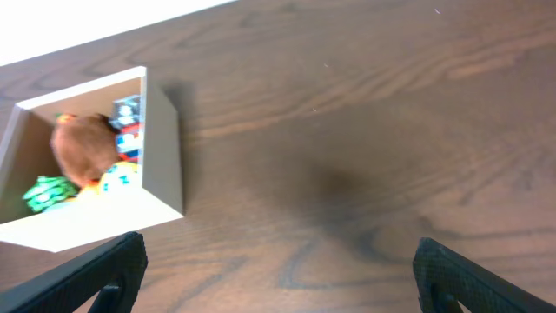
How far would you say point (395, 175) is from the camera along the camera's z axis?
13.80 inches

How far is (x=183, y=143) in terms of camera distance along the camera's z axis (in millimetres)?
431

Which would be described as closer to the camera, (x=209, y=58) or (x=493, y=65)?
(x=493, y=65)

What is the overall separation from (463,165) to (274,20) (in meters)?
0.407

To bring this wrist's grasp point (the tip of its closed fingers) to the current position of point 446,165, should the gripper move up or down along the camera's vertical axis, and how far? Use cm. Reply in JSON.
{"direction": "up", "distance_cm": 2.2}

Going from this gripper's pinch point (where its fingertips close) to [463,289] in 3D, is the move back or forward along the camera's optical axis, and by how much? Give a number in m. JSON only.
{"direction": "back", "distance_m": 0.025}

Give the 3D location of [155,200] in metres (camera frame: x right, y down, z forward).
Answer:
(-0.131, 0.049, 0.307)

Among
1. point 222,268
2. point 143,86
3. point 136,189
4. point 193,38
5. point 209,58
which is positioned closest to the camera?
point 136,189

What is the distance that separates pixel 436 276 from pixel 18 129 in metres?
0.478

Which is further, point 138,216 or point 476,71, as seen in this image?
point 476,71

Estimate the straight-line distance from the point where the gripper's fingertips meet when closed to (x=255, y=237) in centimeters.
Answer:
25.6

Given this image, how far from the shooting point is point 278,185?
0.371 metres

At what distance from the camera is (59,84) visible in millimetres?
550

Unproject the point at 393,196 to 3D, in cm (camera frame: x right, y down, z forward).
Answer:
(14.3, 4.9, 33.8)

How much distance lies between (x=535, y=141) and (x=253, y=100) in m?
0.376

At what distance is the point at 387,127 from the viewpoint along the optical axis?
38.5cm

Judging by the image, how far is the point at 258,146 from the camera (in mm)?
405

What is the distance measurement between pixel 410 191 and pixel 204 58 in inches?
16.05

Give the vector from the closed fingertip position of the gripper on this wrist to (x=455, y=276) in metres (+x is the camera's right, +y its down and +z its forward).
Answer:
(0.047, -0.003, -0.022)

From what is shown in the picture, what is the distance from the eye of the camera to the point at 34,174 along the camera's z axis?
0.367 m

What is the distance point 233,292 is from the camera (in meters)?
0.315

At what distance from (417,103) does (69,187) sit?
1.568ft

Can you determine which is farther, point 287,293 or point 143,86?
point 143,86

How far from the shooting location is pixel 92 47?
1.944 ft

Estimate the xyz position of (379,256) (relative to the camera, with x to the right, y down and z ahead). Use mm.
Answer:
(114, 111, 309)

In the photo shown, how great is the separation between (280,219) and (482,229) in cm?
22.4

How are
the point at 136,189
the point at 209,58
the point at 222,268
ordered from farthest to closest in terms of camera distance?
1. the point at 209,58
2. the point at 222,268
3. the point at 136,189
